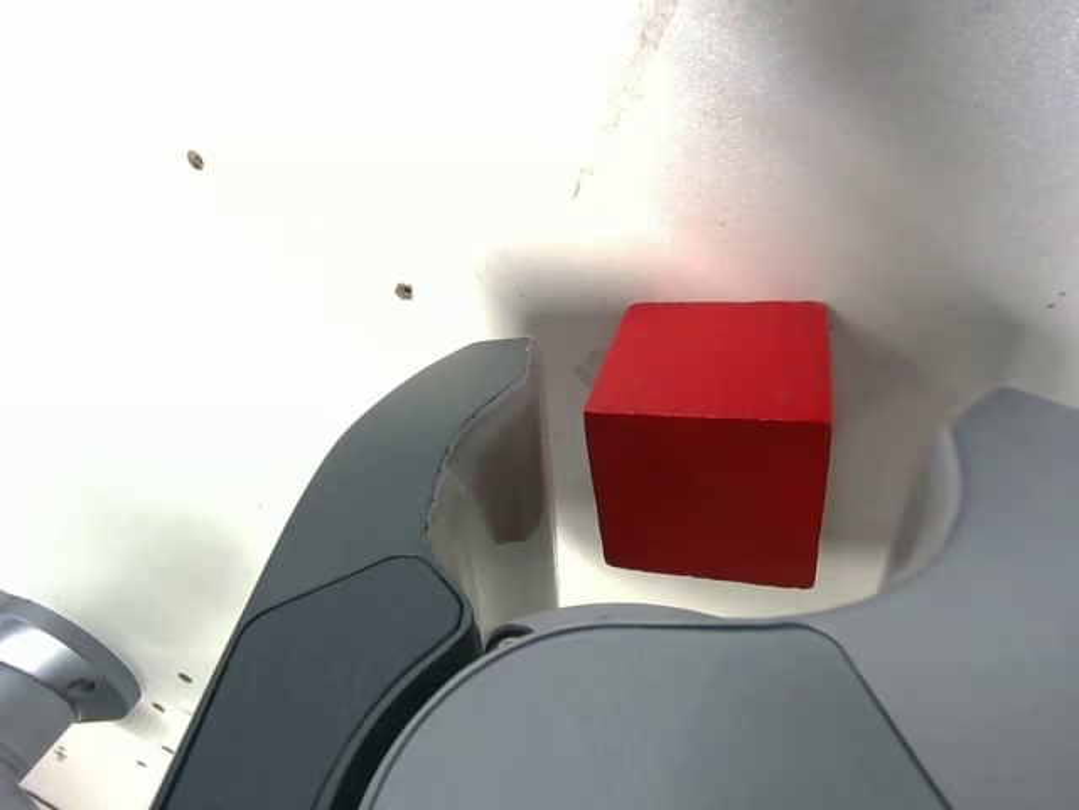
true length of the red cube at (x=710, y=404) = 53 mm
